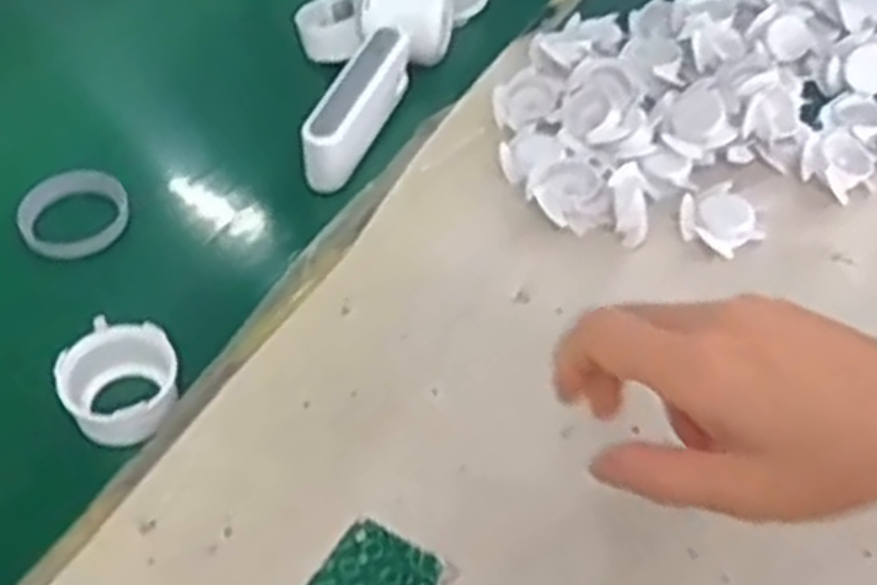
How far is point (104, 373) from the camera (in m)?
0.495
